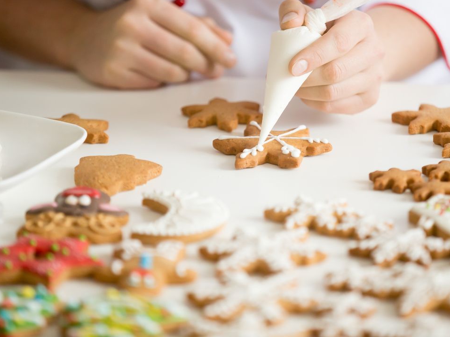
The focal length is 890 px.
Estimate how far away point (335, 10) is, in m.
0.648
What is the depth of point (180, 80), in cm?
84.7
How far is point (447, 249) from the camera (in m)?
0.525
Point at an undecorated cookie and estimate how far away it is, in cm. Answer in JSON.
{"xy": [115, 172], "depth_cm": 61.5}
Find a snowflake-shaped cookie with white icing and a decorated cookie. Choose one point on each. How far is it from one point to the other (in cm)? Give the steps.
Snowflake-shaped cookie with white icing: at (261, 251), depth ~ 51.5 cm
Decorated cookie: at (327, 218), depth ~ 55.5 cm
Offset across the image ~ 4.4 cm
Depth offset = 55.5 - 51.5 = 4.0 cm
Total distance = sqrt(offset across the image**2 + depth offset**2) = sqrt(4.4**2 + 4.0**2) = 5.9 cm
